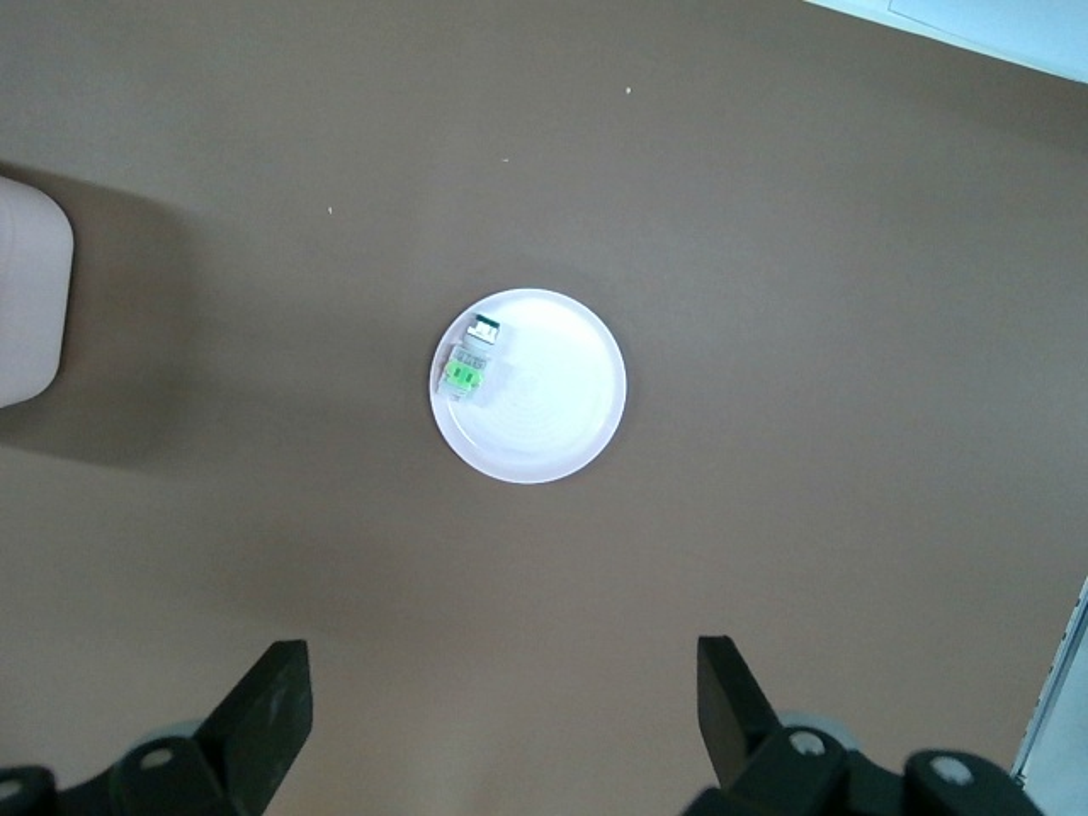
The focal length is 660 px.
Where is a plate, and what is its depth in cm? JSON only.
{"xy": [546, 408], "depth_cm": 63.6}
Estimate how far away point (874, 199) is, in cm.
62.3
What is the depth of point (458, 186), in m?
0.608
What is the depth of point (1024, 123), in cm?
61.7
